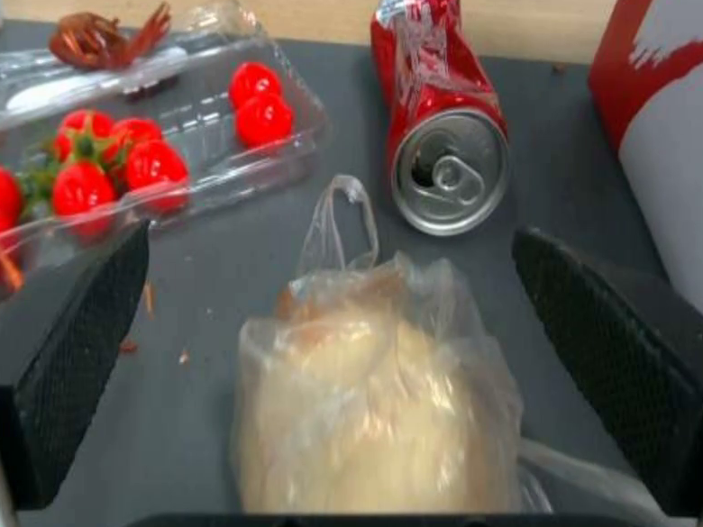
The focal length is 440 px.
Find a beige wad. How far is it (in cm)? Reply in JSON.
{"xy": [377, 422], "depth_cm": 11.0}
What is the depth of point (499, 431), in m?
0.124
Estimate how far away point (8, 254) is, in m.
0.184
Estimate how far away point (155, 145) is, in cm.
22.2
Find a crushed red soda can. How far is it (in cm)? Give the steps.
Location: (440, 105)
Edge pixels: (388, 110), (498, 97)
Size in the image = sqrt((498 - 388)^2 + (110 - 97)^2) = 111 px
Physical size: about 5.2 cm
Distance = focal length * physical size / size in the image = 440 * 5.2 / 111 = 20.6 cm
